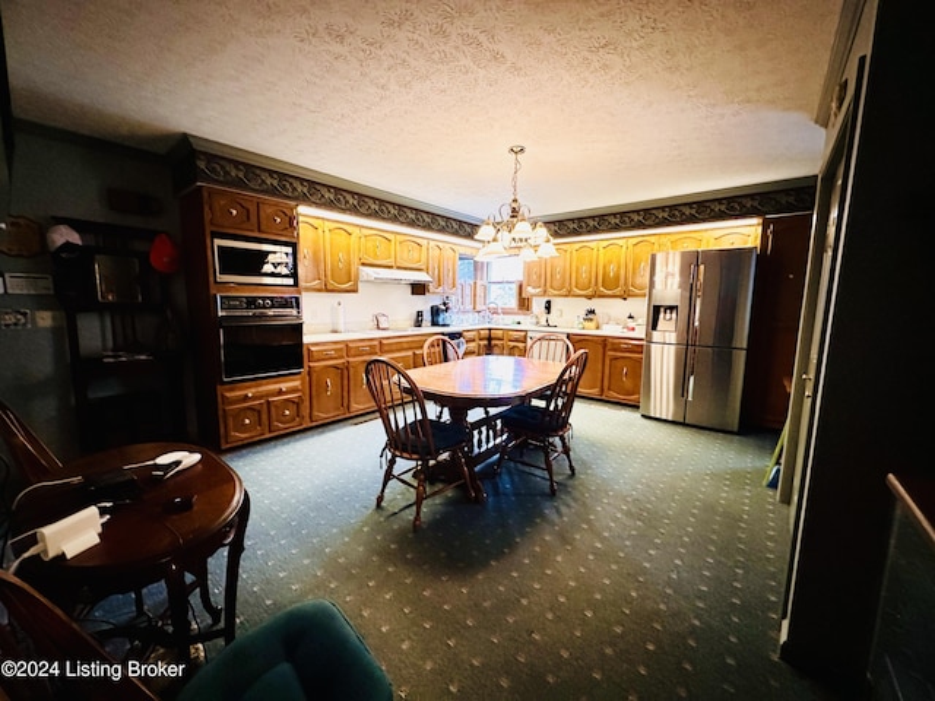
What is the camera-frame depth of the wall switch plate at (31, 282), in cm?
281.8
